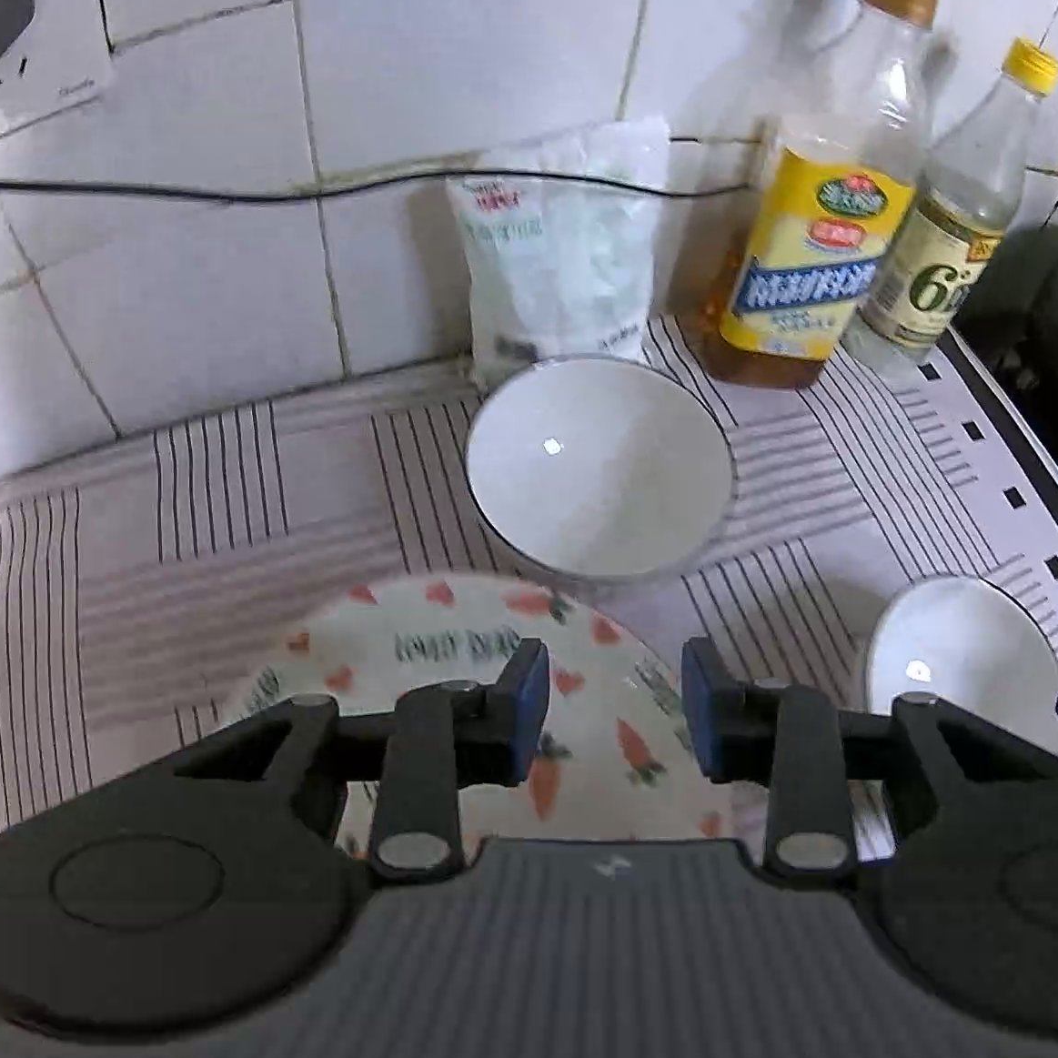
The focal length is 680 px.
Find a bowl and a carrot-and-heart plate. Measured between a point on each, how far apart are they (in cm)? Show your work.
Bowl: pixel (598, 466), depth ≈ 34.2 cm
Carrot-and-heart plate: pixel (612, 770), depth ≈ 24.6 cm
Offset in the image plane ≈ 12.1 cm
Depth offset = 34.2 − 24.6 = 9.6 cm
Total distance = √(offset in the image plane² + depth offset²) = √(12.1² + 9.6²) = 15.4 cm
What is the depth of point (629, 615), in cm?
30.8
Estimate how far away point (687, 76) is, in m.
0.276
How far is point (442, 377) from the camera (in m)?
0.365
